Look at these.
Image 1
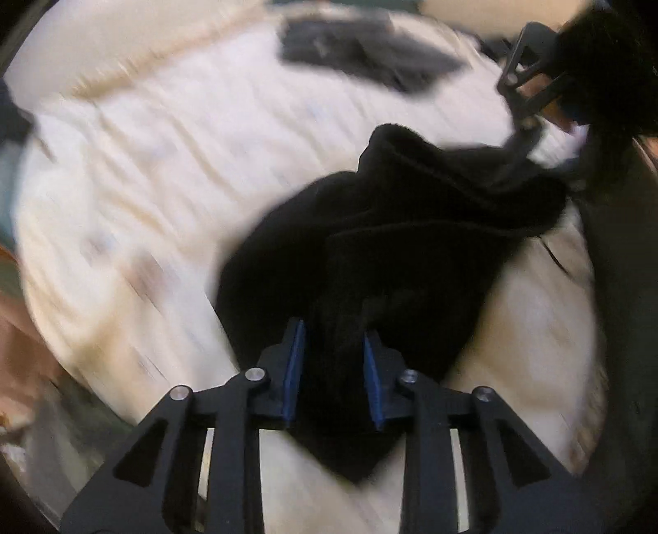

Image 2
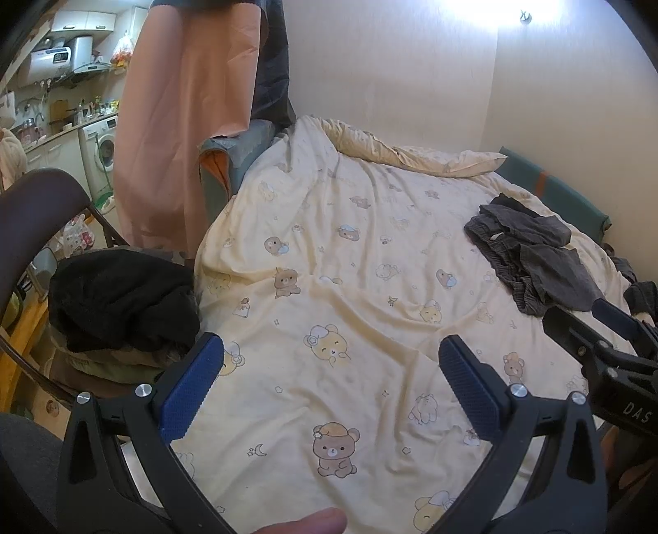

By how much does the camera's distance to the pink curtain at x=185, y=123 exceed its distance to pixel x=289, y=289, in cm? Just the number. 13.7
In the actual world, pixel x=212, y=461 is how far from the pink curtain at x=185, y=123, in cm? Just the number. 74.1
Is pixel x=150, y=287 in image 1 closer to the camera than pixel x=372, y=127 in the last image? yes
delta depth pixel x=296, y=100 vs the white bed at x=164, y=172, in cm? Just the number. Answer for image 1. 8.3
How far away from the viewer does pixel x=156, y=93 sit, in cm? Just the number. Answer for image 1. 39.0
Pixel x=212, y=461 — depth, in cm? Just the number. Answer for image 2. 18.3
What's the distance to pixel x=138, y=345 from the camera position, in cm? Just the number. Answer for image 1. 16.4
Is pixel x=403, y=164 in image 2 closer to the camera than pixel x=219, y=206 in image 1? no
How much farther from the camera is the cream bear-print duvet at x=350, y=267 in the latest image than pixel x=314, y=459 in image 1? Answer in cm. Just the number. 32.8
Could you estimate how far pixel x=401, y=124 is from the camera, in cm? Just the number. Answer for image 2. 152.7
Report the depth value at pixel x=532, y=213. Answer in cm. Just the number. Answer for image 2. 75.3
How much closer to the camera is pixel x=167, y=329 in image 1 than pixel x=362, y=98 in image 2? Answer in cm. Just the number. 123.6
